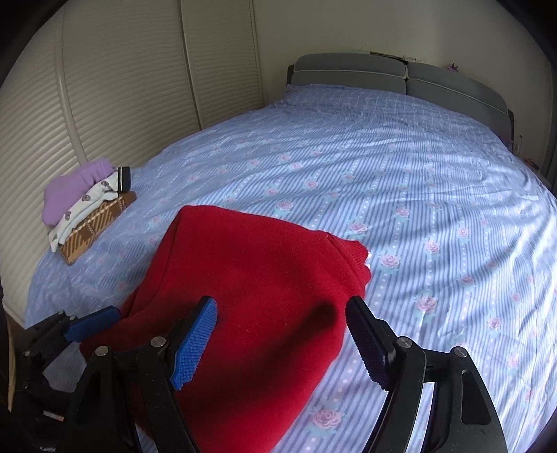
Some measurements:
For point 363,125 versus point 223,296, the deeper object is point 363,125.
The segment joining point 223,296 and point 252,171 has a length of 32.1 centimeters.
The z-distance from the camera to point 130,147 is 96.1 centimeters.
The scene depth at point 162,320 is 11.8 centimeters.
From the lens, point 248,147 is about 51.0 centimeters away.
